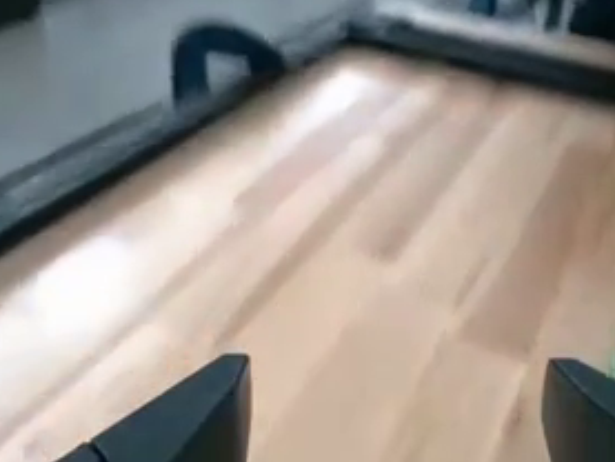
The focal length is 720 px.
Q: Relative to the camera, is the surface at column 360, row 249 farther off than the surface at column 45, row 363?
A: yes
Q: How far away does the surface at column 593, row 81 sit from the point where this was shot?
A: Approximately 65.6 centimetres.
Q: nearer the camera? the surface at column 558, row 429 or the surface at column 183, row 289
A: Closer: the surface at column 558, row 429
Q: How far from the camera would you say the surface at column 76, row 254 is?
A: That's 40.4 centimetres.
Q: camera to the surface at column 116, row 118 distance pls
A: I'd say 263.8 centimetres.
